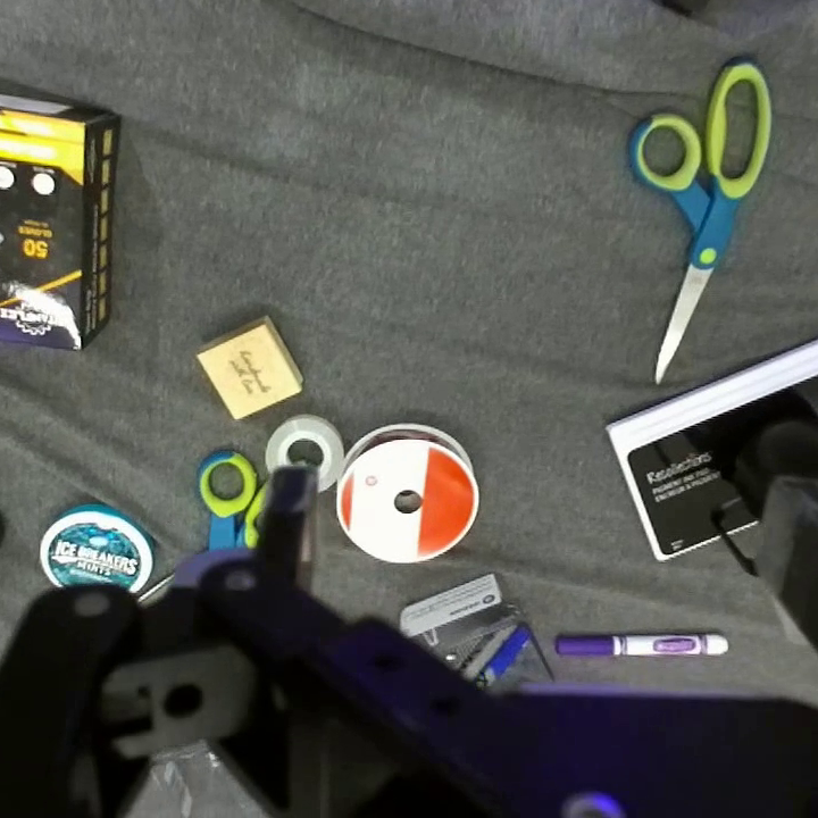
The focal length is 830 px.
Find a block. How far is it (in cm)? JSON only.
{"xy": [252, 368], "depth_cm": 53.0}
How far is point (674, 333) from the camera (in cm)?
56.1
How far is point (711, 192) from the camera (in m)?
0.515
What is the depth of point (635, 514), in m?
0.623
